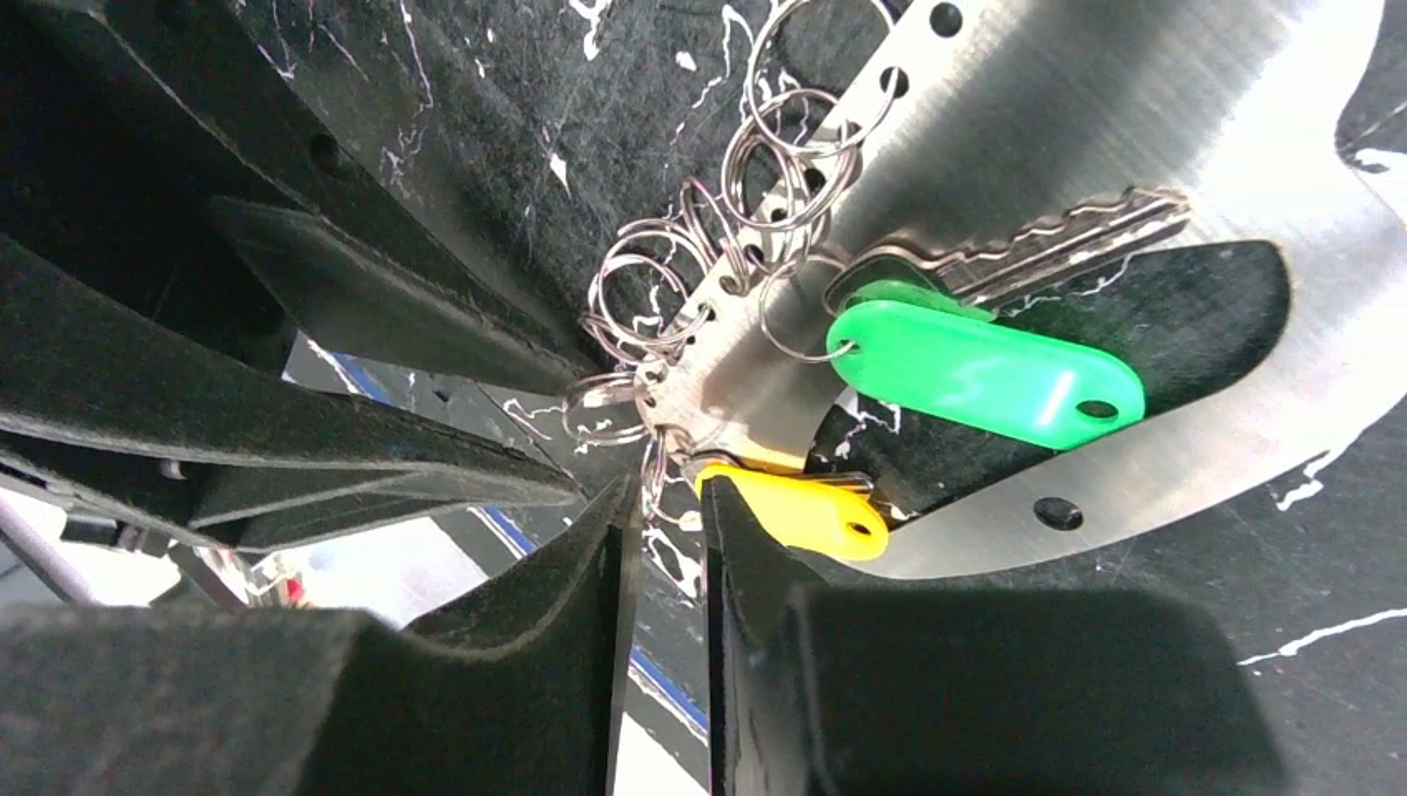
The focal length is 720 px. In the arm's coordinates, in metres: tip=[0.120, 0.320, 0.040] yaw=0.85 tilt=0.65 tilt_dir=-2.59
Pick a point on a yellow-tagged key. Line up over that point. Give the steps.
Yellow-tagged key: at (818, 518)
Where the gripper would land: (729, 428)
Offset right in the picture: about 0.026 m
Offset up in the picture: about -0.013 m
Picture right, in the arm's axes = (cos(yaw), sin(yaw)) = (cos(0.85), sin(0.85)) = (0.660, 0.751)
Picture up, in the arm's axes = (-sin(yaw), cos(yaw)) = (-0.751, 0.660)
Move = offset right * picture right + offset up * picture up = 0.026 * (0.660, 0.751) + (-0.013) * (-0.751, 0.660) = (0.027, 0.011) m
Goal = tip + move = (0.120, 0.320) + (0.027, 0.011) = (0.147, 0.331) m
Distance to move = sqrt(0.027^2 + 0.011^2) = 0.029 m
Lined up to begin with (within 0.02 m)? 0.029 >= 0.02, so no
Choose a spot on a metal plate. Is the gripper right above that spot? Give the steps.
Metal plate: at (1077, 100)
Where the gripper would land: (729, 428)
Offset right in the picture: about 0.051 m
Offset up in the picture: about 0.081 m
Picture right, in the arm's axes = (cos(yaw), sin(yaw)) = (cos(0.85), sin(0.85)) = (0.660, 0.751)
Picture up, in the arm's axes = (-sin(yaw), cos(yaw)) = (-0.751, 0.660)
Move = offset right * picture right + offset up * picture up = 0.051 * (0.660, 0.751) + 0.081 * (-0.751, 0.660) = (-0.027, 0.092) m
Goal = tip + move = (0.120, 0.320) + (-0.027, 0.092) = (0.093, 0.412) m
Distance to move = sqrt((-0.027)^2 + 0.092^2) = 0.096 m
Lined up (within 0.02 m)? 0.096 >= 0.02, so no
